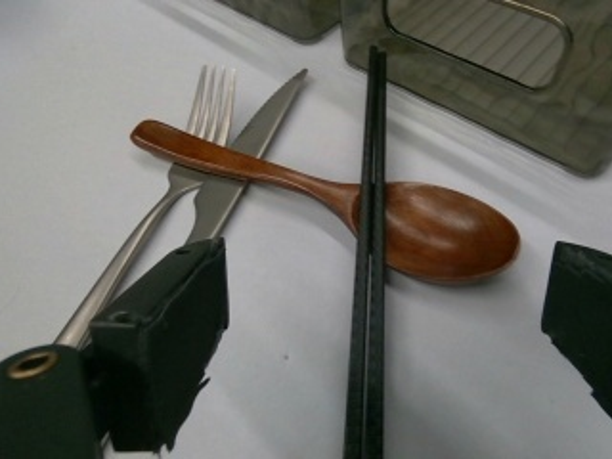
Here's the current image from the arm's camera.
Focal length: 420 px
How much distance lies between the fork @ x=176, y=192 and the wooden spoon @ x=437, y=230, point to point? Tell me briefly.
Answer: Around 4.7 in.
How much distance lies between the knife @ x=264, y=127 and point x=429, y=73, point to point? Tell me briefly.
Answer: Around 3.3 in.
How much distance lies between the black chopsticks @ x=366, y=287 and point x=2, y=167, point to point? Tell me briefly.
Answer: Around 7.9 in.
How much distance lies between point x=48, y=65 and point x=385, y=21, point to point? Tell me briefly.
Answer: Around 8.5 in.
How much distance lies between point x=536, y=396 and point x=316, y=312, point to point? Tell me briefly.
Answer: Around 3.2 in.
Camera-wise, point x=536, y=396 or point x=2, y=167, which is closer? Answer in a sentence.
Answer: The nearer one is point x=536, y=396.
Is the black chopsticks @ x=366, y=287 or the knife @ x=264, y=127 the nearer one? Tell me briefly.
Answer: Closer: the black chopsticks
